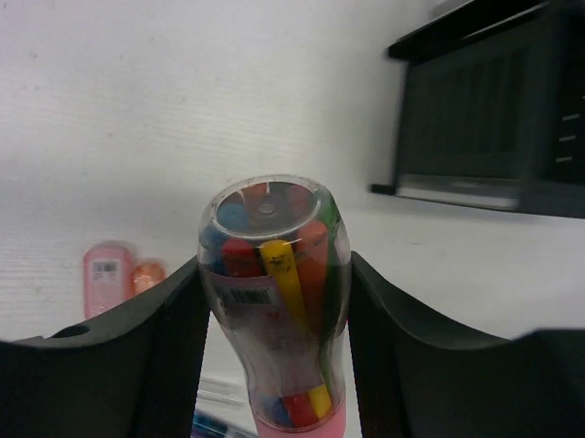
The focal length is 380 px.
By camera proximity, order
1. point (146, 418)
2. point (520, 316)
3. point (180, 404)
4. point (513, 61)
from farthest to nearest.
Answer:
point (520, 316), point (513, 61), point (180, 404), point (146, 418)

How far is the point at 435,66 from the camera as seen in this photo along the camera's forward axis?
0.239 m

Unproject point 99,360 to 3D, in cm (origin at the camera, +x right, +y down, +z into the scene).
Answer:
(-3.2, 2.4, 6.3)

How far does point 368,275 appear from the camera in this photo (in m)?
0.116

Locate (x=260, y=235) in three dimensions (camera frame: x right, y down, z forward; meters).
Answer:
(-0.009, 0.005, 0.110)

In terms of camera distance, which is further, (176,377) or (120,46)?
(120,46)

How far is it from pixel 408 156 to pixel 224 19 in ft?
0.497

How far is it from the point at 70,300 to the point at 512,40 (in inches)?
11.21

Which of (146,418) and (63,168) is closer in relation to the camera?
(146,418)

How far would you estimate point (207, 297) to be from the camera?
0.129m

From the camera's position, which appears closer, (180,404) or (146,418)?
(146,418)

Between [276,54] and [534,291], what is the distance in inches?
12.41

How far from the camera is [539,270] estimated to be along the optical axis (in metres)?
0.351

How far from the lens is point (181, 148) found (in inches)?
9.59

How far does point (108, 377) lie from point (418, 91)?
0.254 m

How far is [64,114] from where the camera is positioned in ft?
0.728

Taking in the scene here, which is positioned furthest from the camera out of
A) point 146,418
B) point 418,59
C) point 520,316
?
point 520,316

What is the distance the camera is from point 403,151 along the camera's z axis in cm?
27.1

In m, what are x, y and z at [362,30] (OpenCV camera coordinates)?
(0.051, -0.136, 0.270)

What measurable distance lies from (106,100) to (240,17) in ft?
0.327

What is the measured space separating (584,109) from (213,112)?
0.740ft

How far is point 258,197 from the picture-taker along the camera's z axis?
0.129 m

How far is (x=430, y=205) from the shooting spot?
0.305 m
